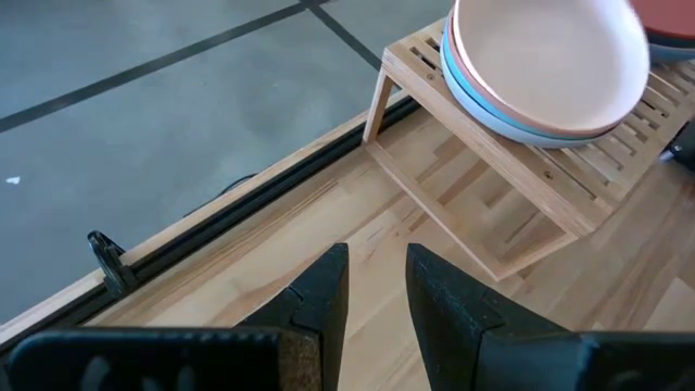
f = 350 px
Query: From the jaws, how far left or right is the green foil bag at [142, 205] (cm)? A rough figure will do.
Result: The camera can't see the green foil bag from here.
Query: For the TCP to reach the blue plate at [510, 117], what translation is needed in the TCP frame (cm)? A rough figure will do.
Result: 12 centimeters to the right, 2 centimeters up, 20 centimeters forward
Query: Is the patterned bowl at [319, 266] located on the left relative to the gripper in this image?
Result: There isn't a patterned bowl in this view.
